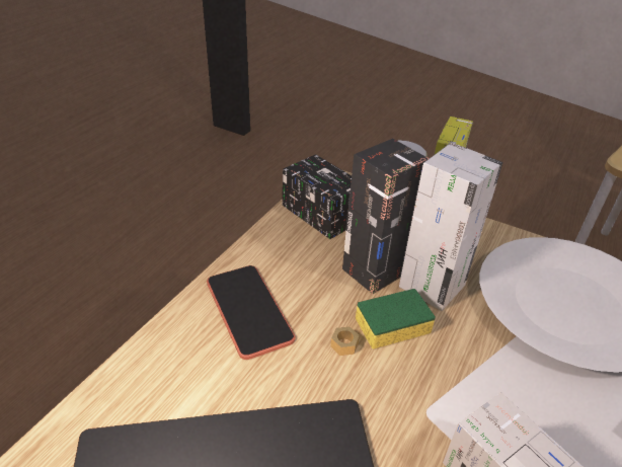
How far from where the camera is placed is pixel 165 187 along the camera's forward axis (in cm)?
209.6

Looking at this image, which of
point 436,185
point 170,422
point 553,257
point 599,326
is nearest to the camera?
point 170,422

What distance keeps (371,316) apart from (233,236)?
1246mm

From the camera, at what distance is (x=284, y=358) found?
672 millimetres

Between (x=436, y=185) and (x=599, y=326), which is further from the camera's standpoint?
(x=599, y=326)

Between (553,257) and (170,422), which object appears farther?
(553,257)

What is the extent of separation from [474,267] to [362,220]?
221 mm

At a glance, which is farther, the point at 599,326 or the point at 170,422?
the point at 599,326

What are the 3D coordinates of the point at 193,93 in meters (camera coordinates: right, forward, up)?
(-0.614, 2.773, 0.733)

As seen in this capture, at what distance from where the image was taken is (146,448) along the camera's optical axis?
22.02 inches

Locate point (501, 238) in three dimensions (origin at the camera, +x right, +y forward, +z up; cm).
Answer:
(31.6, 87.6, -0.8)

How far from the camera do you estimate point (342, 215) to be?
0.846 meters

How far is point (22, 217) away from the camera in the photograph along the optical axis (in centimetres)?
191.9

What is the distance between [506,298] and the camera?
753 mm

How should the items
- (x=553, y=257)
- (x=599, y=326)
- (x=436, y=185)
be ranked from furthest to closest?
(x=553, y=257) → (x=599, y=326) → (x=436, y=185)

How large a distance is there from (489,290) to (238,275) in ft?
1.187

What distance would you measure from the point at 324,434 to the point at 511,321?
0.994 ft

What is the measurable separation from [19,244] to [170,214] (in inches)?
20.16

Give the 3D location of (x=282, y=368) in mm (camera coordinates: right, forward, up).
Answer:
(-36, 659, -168)

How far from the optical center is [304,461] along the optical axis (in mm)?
555

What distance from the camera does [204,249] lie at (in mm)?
1818

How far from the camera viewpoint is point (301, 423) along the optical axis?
588mm

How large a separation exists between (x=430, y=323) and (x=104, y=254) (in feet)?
4.525
